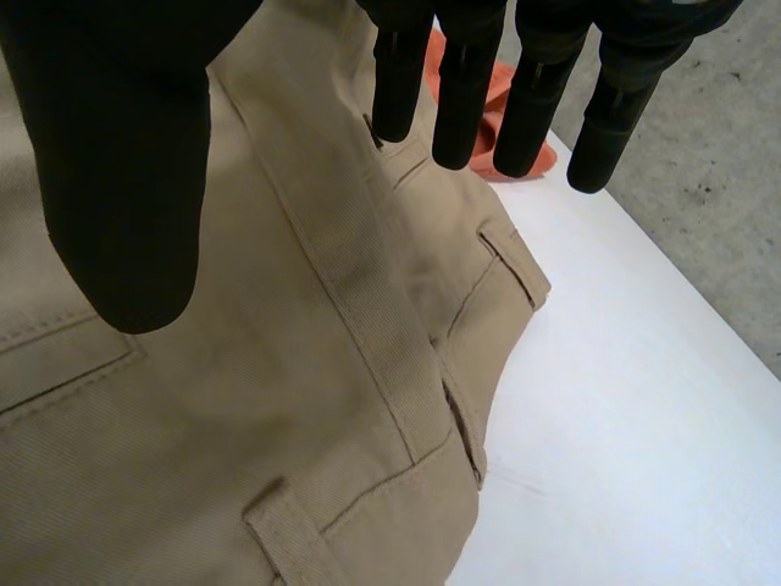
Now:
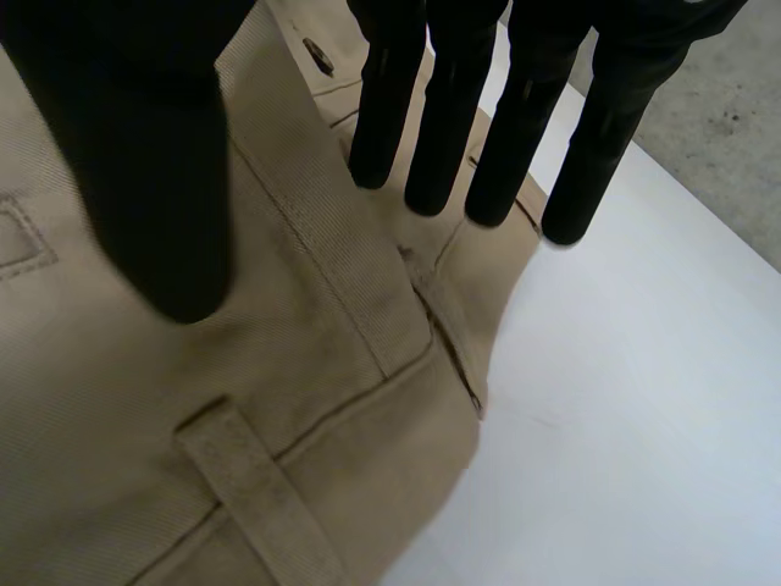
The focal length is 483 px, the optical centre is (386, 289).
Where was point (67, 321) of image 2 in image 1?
[158, 412]
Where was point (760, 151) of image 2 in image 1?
[728, 223]
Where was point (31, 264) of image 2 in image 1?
[126, 361]
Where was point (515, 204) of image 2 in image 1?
[514, 278]
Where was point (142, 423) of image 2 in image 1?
[217, 504]
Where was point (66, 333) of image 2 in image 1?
[157, 424]
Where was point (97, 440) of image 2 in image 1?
[181, 520]
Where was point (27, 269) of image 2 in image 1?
[125, 364]
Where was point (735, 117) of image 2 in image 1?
[707, 189]
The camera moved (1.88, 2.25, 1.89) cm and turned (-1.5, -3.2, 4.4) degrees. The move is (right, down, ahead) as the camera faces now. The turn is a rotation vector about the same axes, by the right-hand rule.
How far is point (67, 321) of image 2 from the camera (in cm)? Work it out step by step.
Same point in image 1: (158, 412)
Lens distortion: small
Corrected for the turn = (158, 412) rotated by (1.5, 3.2, -4.4) degrees = (201, 411)
Disparity in x = 201 − 67 = 134 px
Pixels from centre = 201 − 386 = -185 px
Depth = (focal length × move right − pixels from centre × move ahead) ÷ disparity = (483 × 1.88 − (-185) × 1.89) ÷ 134 = (908.04 − (-349.65)) ÷ 134 = 1257.69 ÷ 134 = 9.4 cm
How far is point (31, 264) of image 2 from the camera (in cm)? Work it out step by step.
Same point in image 1: (126, 361)
Lens distortion: small
Corrected for the turn = (126, 361) rotated by (1.5, 3.2, -4.4) degrees = (166, 364)
Disparity in x = 166 − 31 = 135 px
Pixels from centre = 166 − 386 = -220 px
Depth = (focal length × move right − pixels from centre × move ahead) ÷ disparity = (483 × 1.88 − (-220) × 1.89) ÷ 135 = (908.04 − (-415.8)) ÷ 135 = 1323.84 ÷ 135 = 9.8 cm
